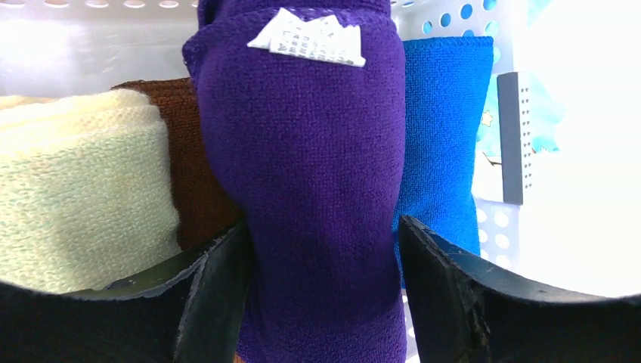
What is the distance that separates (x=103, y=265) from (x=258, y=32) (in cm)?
7.7

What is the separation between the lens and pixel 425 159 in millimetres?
172

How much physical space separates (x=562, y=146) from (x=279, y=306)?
1.168 feet

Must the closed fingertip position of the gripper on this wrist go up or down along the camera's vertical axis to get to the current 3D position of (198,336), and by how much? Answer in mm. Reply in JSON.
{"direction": "down", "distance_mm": 21}

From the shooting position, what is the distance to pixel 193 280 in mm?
82

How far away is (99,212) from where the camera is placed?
0.086m

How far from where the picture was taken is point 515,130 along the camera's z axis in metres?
0.187

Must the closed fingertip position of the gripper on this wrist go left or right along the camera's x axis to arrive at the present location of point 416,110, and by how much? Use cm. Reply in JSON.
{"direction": "right", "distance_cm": 4.6}

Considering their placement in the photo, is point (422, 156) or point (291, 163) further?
point (422, 156)

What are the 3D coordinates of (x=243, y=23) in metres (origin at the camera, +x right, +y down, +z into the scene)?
(-0.021, -0.041, 0.085)

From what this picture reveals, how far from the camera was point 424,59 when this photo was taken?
0.157m

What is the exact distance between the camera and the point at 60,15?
15.7cm

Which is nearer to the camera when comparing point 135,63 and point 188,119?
point 188,119

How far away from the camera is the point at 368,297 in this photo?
114 millimetres

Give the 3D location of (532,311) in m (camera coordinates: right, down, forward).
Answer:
(0.034, 0.021, 0.054)

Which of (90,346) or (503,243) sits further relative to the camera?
(503,243)

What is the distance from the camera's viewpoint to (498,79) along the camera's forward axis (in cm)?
18.7

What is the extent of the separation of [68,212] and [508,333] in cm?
10.3

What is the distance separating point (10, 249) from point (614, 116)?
0.513 metres

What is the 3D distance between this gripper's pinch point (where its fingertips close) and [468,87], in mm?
102

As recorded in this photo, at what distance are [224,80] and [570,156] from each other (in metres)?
0.388

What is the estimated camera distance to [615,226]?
1.327 feet

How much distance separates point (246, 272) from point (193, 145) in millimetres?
54

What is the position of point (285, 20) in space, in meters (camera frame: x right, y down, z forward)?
(-0.010, -0.041, 0.083)

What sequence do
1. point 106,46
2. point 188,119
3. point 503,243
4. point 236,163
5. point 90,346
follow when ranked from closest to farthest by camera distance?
1. point 90,346
2. point 236,163
3. point 188,119
4. point 106,46
5. point 503,243

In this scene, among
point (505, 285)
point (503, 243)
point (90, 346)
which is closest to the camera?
point (90, 346)

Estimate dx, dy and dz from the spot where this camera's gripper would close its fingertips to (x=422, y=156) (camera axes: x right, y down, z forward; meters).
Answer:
(0.051, -0.033, 0.022)
